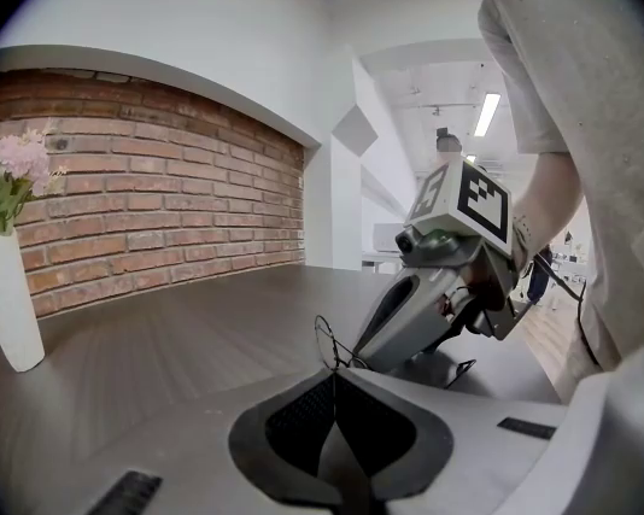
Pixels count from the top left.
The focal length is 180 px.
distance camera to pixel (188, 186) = 557 millimeters.
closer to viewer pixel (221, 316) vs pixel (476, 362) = Pixel (476, 362).
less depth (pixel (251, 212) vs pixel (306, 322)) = Pixel (306, 322).
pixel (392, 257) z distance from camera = 1387 millimeters.
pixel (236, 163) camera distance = 711 millimeters.
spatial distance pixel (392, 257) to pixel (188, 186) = 1353 millimeters.
